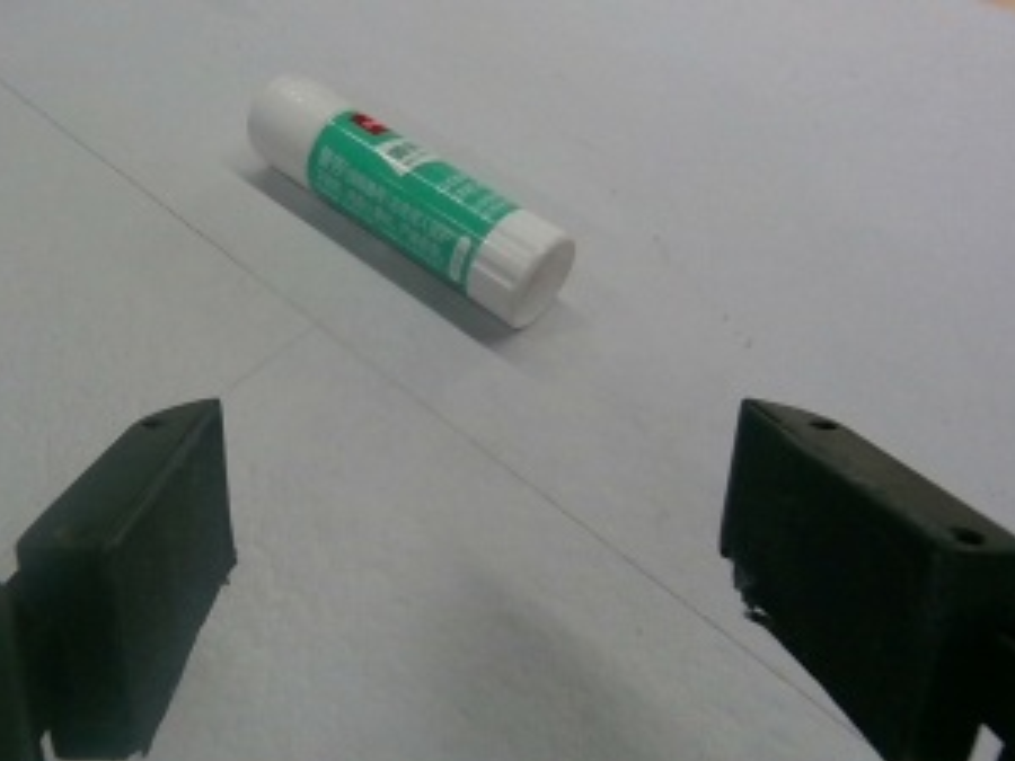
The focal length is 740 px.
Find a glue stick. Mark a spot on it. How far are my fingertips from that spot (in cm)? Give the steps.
Where the fingertips would meet: at (469, 447), depth ≈ 11.2 cm
Glue stick: at (478, 241), depth ≈ 17.2 cm
Ahead = object depth − fingertip depth = 17.2 − 11.2 = 6.0 cm
Right of the fingertips ≈ 0.7 cm
Down from the fingertips ≈ -4.5 cm
Total distance = √(ahead² + right² + down²) = √(6.0² + 0.7² + (-4.5)²) = 7.5 cm
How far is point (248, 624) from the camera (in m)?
0.141
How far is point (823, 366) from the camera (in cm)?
18.2
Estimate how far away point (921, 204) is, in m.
0.220
